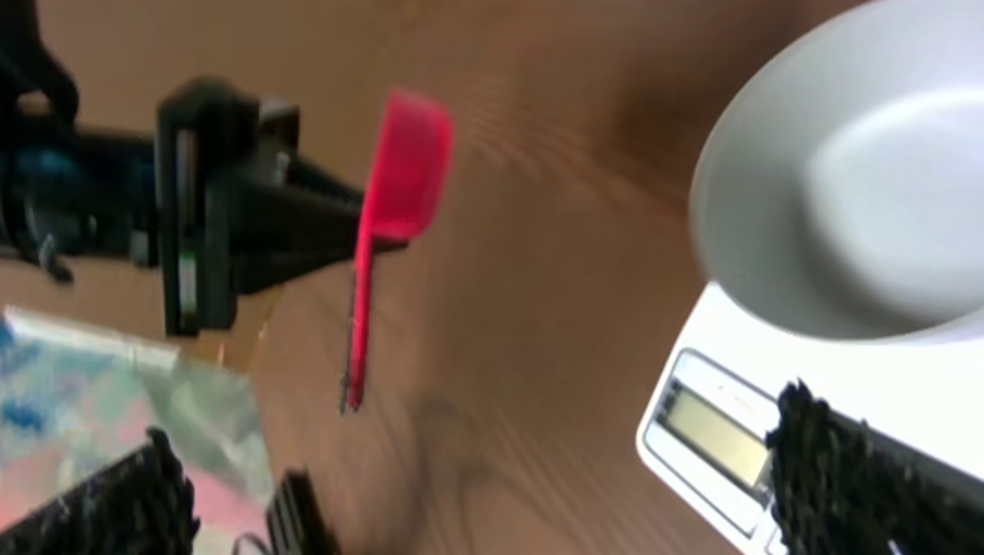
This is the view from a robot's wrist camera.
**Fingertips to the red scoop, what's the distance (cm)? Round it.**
About 15 centimeters

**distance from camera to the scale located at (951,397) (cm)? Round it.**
About 19 centimeters

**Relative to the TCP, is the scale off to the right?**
Yes

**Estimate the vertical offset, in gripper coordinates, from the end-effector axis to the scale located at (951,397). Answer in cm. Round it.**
5 centimeters down

